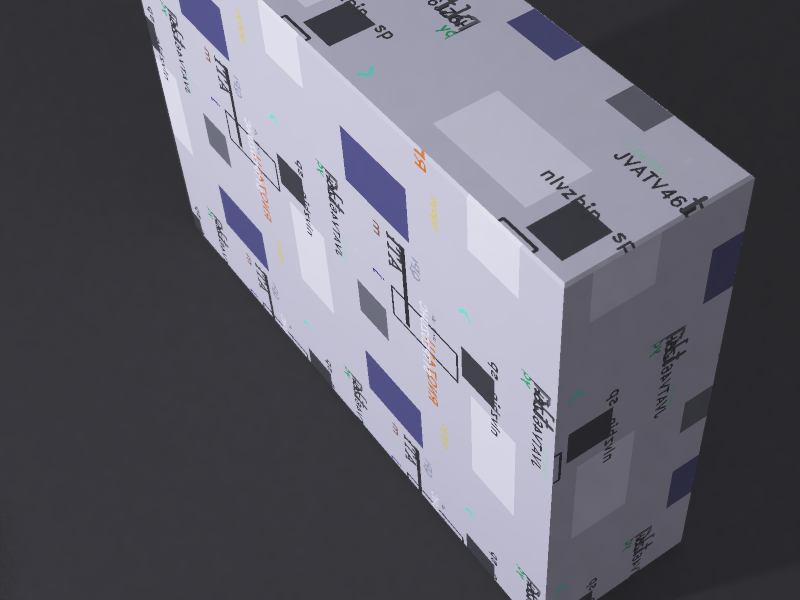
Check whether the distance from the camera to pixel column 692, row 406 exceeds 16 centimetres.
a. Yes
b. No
a.
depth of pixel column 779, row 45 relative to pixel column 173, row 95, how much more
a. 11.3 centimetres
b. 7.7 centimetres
a.
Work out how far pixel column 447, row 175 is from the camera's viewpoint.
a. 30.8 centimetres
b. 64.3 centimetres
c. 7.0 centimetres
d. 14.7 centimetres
a.
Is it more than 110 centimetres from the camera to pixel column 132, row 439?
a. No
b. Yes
a.
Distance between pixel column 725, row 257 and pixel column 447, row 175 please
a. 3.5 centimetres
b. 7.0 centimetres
b.
